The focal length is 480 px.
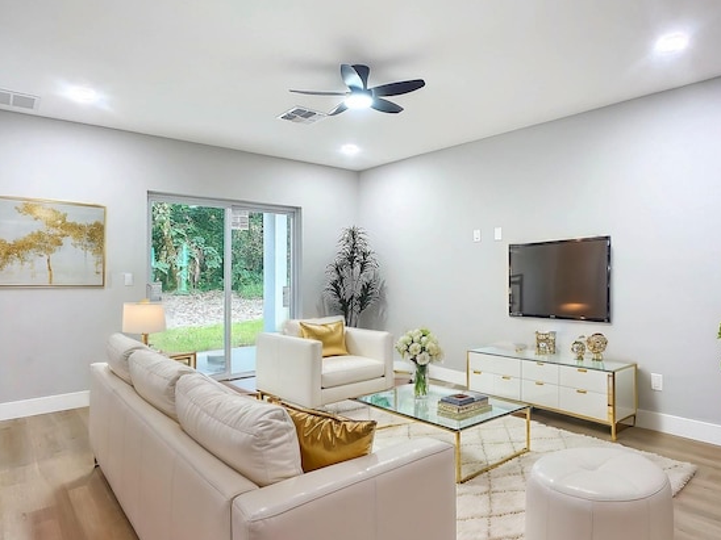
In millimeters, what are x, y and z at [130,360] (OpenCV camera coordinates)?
(-1209, 477, 2534)

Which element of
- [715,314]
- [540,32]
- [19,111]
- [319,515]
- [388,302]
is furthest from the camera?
[388,302]

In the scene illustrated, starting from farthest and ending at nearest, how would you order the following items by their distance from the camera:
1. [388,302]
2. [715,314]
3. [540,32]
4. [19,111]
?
1. [388,302]
2. [19,111]
3. [715,314]
4. [540,32]

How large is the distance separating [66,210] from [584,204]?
4764 millimetres

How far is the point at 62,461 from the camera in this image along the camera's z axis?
10.6 feet

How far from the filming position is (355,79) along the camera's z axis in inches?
124

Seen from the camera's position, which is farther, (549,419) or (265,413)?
(549,419)

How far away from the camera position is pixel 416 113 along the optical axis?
4.37 meters

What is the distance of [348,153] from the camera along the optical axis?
5.80 metres

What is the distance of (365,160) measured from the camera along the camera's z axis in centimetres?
621

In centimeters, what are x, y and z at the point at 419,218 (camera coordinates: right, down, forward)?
(72, -63, 592)

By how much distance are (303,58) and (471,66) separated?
117 cm

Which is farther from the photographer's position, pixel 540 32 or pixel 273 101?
pixel 273 101

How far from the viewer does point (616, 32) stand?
2904mm

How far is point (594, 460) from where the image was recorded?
86.0 inches

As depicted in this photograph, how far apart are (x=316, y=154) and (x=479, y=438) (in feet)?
12.3

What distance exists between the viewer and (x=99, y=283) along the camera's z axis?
4655 millimetres

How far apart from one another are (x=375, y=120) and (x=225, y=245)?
7.62 ft

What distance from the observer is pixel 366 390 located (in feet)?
14.3

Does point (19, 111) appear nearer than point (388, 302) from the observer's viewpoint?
Yes

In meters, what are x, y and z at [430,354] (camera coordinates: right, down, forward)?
(0.50, 0.60, 3.45)

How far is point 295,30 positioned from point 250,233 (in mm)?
3300

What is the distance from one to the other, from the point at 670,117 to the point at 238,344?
4824 mm
